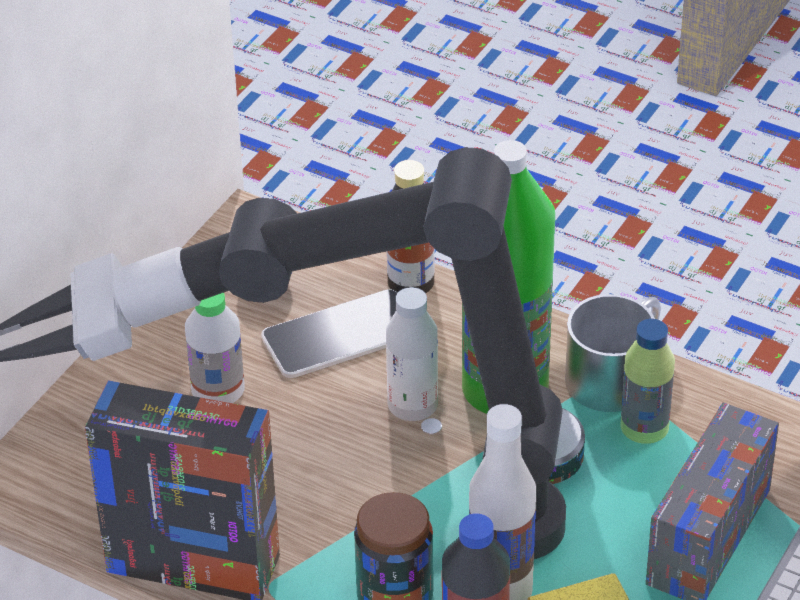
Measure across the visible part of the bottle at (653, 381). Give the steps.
True size ~ 4.6 cm
Edges: (624, 379), (672, 383)
Apparent size = sqrt((672 - 624)**2 + (383 - 379)**2) = 48 px
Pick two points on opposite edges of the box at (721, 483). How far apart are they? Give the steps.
True size ~ 19.1 cm
Edges: (660, 590), (761, 416)
Apparent size = sqrt((761 - 660)**2 + (590 - 416)**2) = 201 px
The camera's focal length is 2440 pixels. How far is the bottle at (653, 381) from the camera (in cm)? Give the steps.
Distance from the camera = focal length * true size / apparent size = 2440 * 4.6 / 48 = 233.8 cm
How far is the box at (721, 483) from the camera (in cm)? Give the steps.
Distance from the camera = focal length * true size / apparent size = 2440 * 19.1 / 201 = 231.9 cm
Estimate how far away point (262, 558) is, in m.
2.248
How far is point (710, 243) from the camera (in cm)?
400.0
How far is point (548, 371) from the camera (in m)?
2.443
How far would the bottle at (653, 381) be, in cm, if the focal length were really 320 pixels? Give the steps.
Distance from the camera = focal length * true size / apparent size = 320 * 4.6 / 48 = 30.7 cm
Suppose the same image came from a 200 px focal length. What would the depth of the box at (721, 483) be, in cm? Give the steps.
Distance from the camera = focal length * true size / apparent size = 200 * 19.1 / 201 = 19.0 cm
